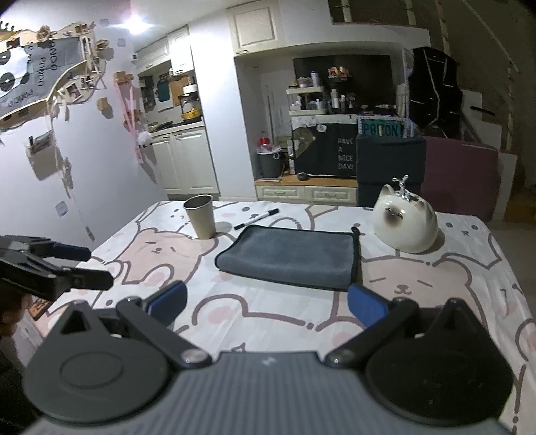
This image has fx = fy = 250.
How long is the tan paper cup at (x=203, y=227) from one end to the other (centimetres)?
Looks like 12.2 centimetres.
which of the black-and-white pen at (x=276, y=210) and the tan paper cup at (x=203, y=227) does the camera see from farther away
I'd go with the black-and-white pen.
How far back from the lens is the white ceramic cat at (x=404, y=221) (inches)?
Approximately 18.7 inches.
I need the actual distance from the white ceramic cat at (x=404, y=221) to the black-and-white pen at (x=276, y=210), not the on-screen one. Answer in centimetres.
Best guess: 38.5 centimetres.
